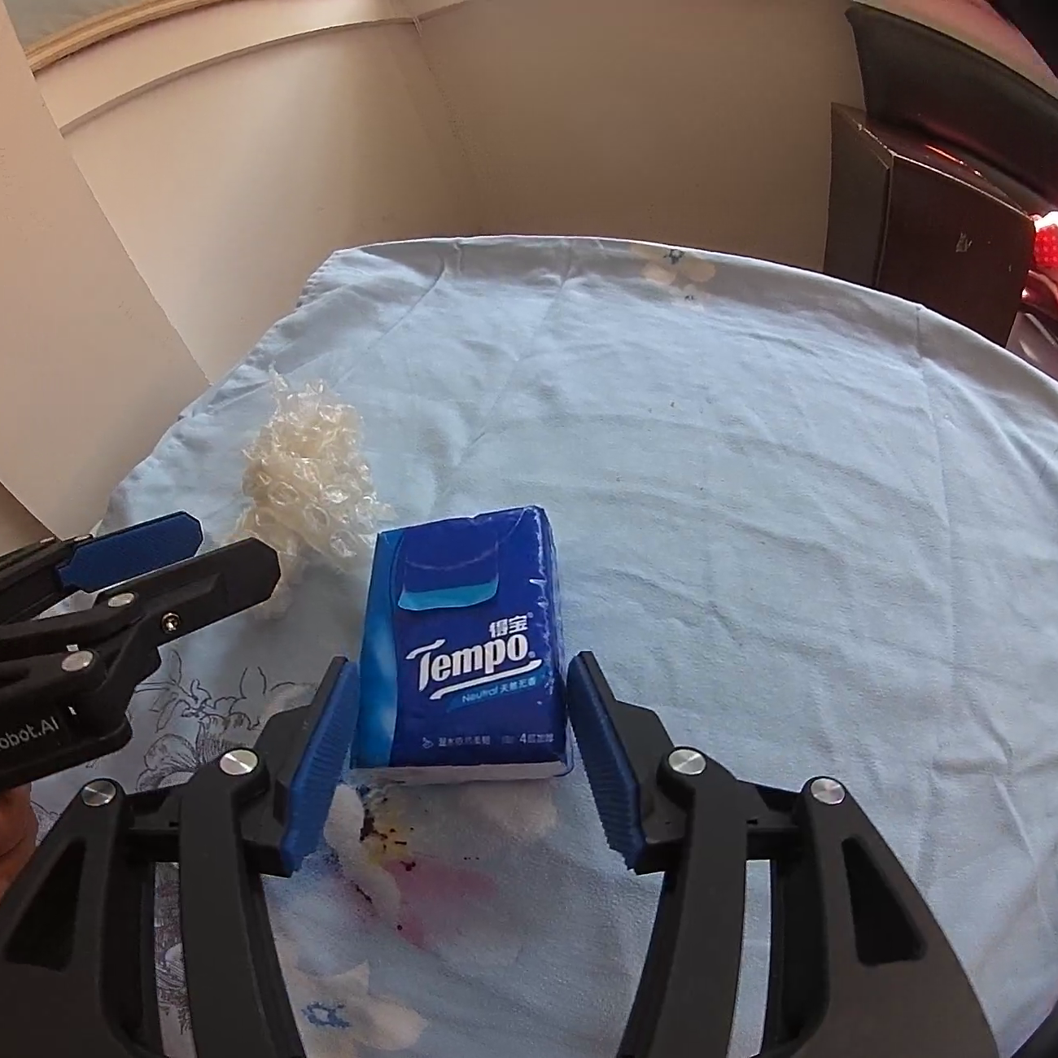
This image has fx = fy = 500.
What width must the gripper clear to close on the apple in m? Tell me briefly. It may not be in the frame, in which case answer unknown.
unknown
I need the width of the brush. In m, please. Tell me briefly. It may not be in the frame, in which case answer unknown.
unknown
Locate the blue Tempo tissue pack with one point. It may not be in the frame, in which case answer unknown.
(x=469, y=644)
